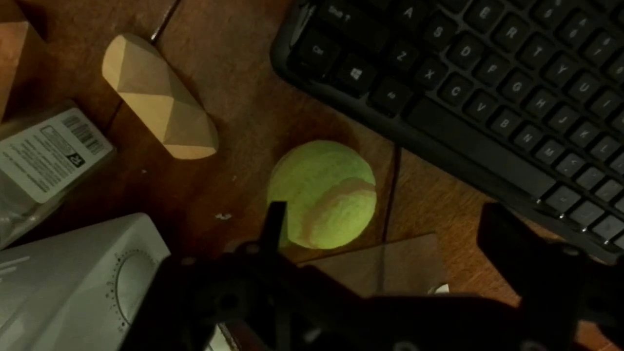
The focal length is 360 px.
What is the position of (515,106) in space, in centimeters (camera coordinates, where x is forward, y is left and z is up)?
(20.9, -11.7, 4.1)

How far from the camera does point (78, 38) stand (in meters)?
0.197

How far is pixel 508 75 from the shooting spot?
0.200m

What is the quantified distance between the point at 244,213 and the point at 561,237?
0.228 m

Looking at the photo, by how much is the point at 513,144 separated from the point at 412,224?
8.6 centimetres

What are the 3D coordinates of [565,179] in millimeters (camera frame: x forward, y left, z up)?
(233, -164, -1)

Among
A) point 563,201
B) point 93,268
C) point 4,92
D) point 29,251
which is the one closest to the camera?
point 93,268

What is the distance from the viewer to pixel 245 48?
0.204 meters

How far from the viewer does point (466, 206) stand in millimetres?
258

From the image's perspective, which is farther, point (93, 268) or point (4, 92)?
point (4, 92)

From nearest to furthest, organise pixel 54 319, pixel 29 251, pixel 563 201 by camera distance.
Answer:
pixel 54 319 → pixel 29 251 → pixel 563 201

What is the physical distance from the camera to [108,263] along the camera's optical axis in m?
0.176

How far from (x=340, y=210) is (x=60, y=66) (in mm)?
177

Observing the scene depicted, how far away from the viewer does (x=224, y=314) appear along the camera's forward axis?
0.115 meters

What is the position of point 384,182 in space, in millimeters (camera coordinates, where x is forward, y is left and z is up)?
(246, -48, -3)

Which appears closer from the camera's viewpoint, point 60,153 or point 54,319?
point 54,319

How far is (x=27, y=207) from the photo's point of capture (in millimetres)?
151

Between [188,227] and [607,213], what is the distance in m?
0.291

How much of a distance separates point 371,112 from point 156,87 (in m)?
0.119

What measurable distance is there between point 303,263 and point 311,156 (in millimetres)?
115

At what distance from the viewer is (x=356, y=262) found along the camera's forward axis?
0.271 m

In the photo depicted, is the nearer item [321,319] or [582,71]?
[321,319]

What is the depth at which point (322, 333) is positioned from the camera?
8.0cm
